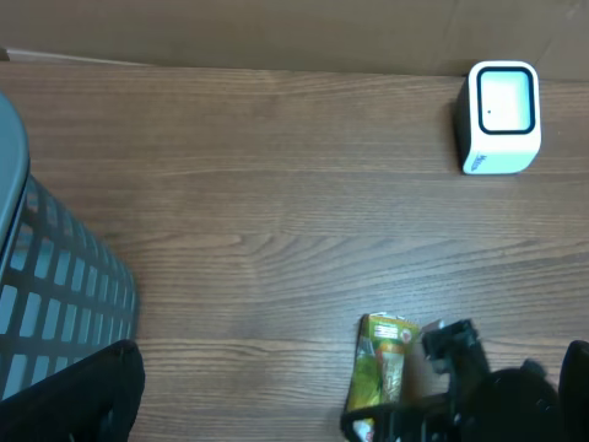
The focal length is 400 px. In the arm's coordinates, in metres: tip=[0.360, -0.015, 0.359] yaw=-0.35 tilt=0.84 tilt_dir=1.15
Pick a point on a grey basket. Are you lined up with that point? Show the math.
Grey basket: at (44, 301)
Spot straight below the gripper: (318, 377)
Error right in the image ≈ -0.186 m
Error up in the image ≈ 0.042 m
Image right, in the arm's axes = (cos(yaw), sin(yaw)) = (cos(-0.35), sin(-0.35)) = (0.939, -0.343)
Image up, in the arm's axes = (-sin(yaw), cos(yaw)) = (0.343, 0.939)
Move = error right × image right + error up × image up = -0.186 × (0.939, -0.343) + 0.042 × (0.343, 0.939) = (-0.160, 0.103) m
New position = tip + move = (0.360, -0.015) + (-0.160, 0.103) = (0.200, 0.088) m
Length of the move = √((-0.160)² + 0.103²) = 0.190 m
Lined up (within 0.02 m)? 0.190 ≥ 0.02, so no
